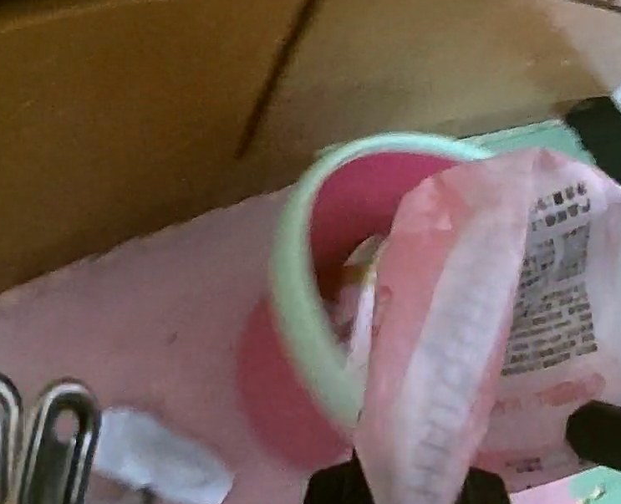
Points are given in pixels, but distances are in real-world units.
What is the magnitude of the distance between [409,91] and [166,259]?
0.290m

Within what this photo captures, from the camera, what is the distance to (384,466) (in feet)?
0.282

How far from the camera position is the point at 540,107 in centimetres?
71.7

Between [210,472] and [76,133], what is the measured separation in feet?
0.991

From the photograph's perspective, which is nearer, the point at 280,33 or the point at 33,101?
the point at 33,101

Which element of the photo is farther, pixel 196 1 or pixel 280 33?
pixel 280 33

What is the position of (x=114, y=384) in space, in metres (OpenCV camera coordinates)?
(-0.185, 0.116, 0.441)

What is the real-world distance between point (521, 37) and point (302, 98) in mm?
245

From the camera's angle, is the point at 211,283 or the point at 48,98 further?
the point at 211,283

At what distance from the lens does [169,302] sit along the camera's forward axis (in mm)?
497

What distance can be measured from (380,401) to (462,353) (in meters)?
0.018

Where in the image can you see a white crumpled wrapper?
(161, 460)

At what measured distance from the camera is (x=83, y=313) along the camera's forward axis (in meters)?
0.462

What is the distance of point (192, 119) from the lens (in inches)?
12.48

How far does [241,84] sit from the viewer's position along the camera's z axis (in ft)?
1.025

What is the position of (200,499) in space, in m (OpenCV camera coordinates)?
(-0.100, 0.204, 0.393)

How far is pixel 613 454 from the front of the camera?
13.0cm

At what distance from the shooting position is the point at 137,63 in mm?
246
